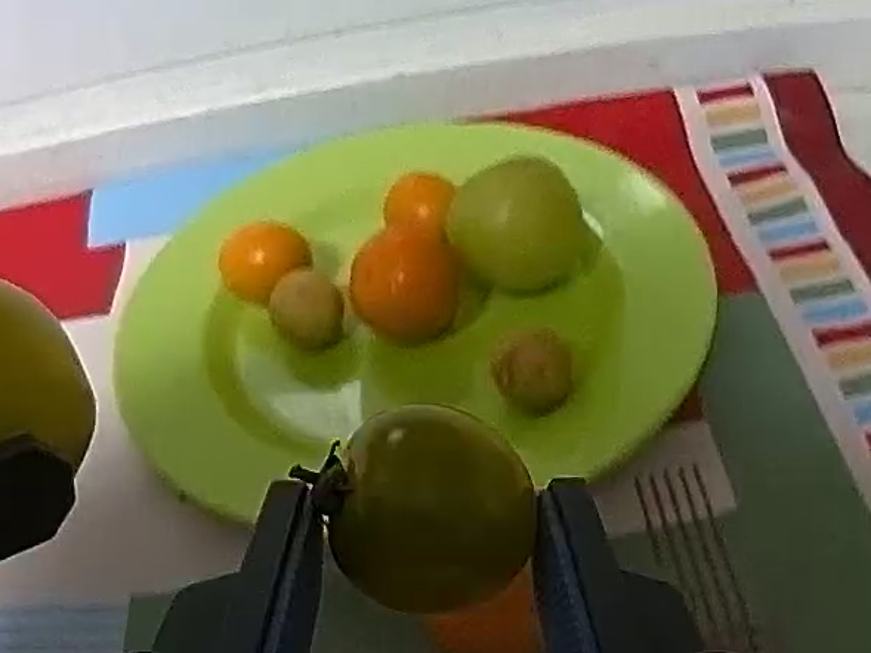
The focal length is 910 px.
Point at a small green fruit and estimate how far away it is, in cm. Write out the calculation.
Pixel: (434, 508)
Edge pixels: (419, 615), (453, 411)
Size in the image = sqrt((453 - 419)^2 + (615 - 411)^2) = 207 px
Actual size ≈ 2.7 cm
Depth = focal length * actual size / size in the image = 910 * 2.7 / 207 = 11.9 cm
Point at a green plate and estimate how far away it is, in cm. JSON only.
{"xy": [648, 339], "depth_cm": 29.8}
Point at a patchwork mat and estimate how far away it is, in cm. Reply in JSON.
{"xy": [825, 427], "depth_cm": 27.3}
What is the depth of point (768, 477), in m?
0.263
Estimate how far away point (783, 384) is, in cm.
29.1
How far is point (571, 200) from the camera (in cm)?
32.4
